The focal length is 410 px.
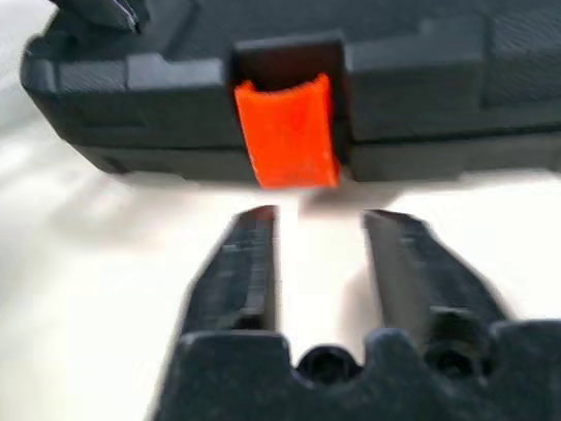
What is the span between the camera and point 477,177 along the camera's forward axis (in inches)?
6.03

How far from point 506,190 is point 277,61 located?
3.73 inches

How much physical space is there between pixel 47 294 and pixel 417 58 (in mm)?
161

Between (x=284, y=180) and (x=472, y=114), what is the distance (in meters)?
0.07

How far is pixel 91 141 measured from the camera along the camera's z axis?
175mm

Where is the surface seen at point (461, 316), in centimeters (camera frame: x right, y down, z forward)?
(3.0, 1.8, 6.7)

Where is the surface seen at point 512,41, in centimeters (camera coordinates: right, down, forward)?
(6.7, -4.9, 11.5)

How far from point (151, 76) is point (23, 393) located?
11.8 cm

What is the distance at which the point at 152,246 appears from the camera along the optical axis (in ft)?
0.54

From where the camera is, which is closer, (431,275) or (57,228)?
(431,275)

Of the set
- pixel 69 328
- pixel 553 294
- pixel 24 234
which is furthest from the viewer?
pixel 24 234

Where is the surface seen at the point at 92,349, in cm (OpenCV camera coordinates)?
(-6.6, 4.9, 14.4)

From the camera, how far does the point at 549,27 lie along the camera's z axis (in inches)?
4.44

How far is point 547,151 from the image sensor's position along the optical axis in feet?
0.45

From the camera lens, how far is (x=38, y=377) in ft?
0.47

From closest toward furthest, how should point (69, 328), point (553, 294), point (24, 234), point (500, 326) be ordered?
point (500, 326), point (553, 294), point (69, 328), point (24, 234)

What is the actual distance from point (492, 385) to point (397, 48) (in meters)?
0.10

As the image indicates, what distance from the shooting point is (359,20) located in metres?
0.13

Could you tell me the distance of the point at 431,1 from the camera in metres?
0.13

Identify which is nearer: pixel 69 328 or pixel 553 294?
pixel 553 294

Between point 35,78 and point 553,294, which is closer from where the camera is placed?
point 553,294

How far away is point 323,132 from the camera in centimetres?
13.7

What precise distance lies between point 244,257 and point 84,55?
125 millimetres
